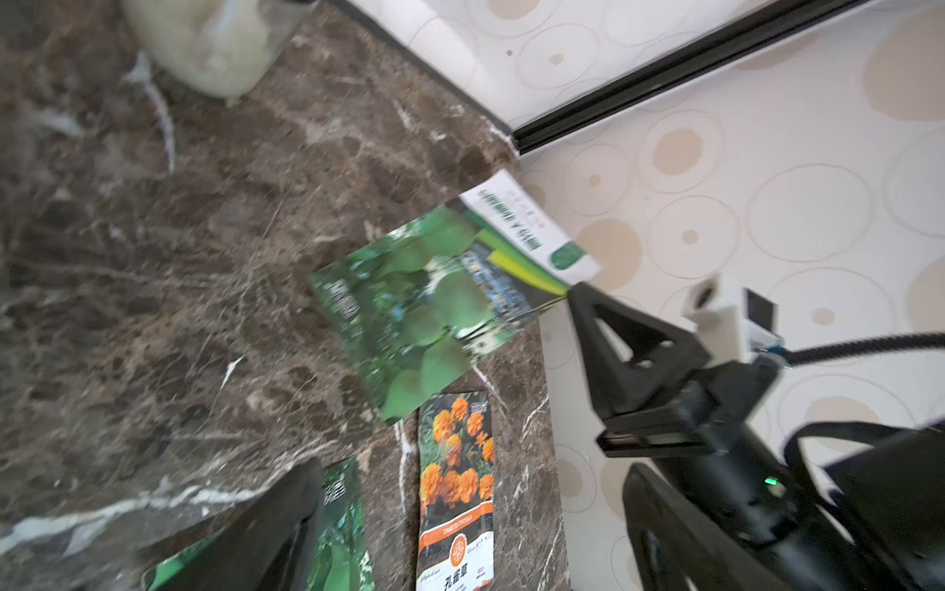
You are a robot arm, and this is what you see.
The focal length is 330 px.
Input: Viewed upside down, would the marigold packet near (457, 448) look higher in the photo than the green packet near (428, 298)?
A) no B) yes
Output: B) yes
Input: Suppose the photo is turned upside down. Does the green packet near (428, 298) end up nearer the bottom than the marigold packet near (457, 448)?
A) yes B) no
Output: A) yes
